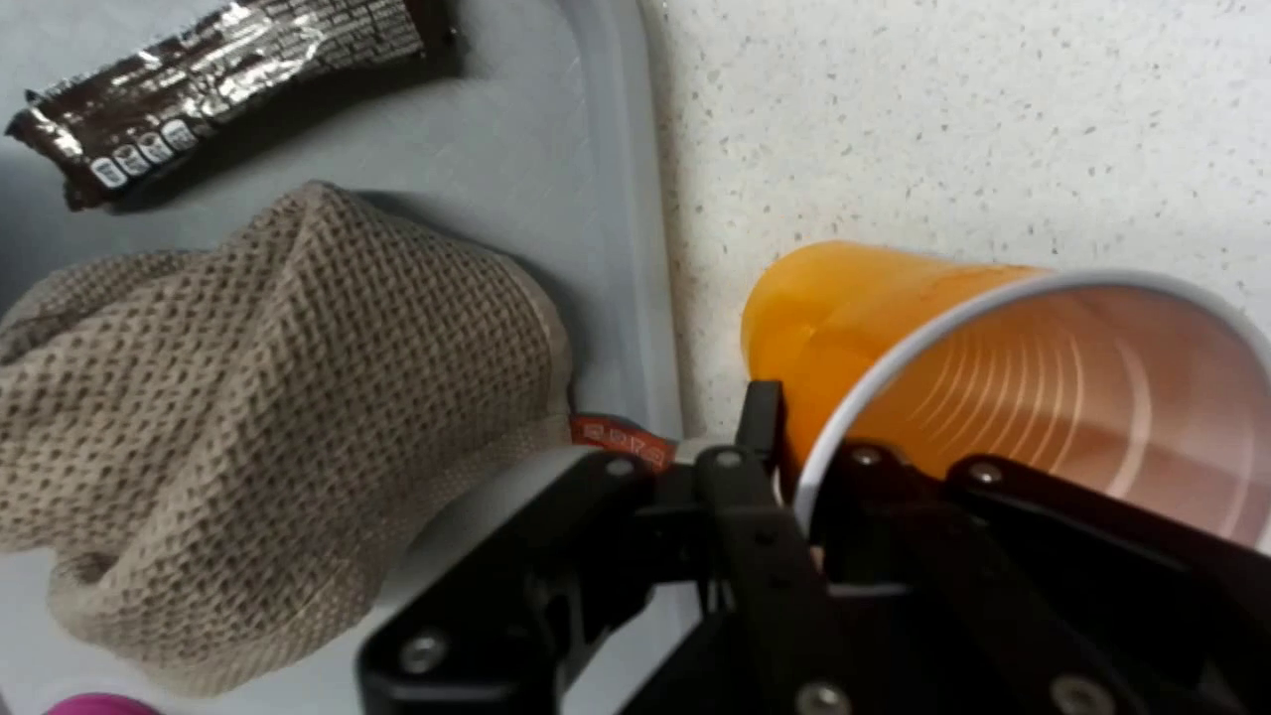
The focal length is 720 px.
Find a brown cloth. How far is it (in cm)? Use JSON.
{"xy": [298, 427], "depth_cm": 17.4}
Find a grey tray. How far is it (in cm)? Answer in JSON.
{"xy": [526, 148], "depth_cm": 22.5}
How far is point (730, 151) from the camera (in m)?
0.230
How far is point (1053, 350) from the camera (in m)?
0.185
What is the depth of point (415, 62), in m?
0.215
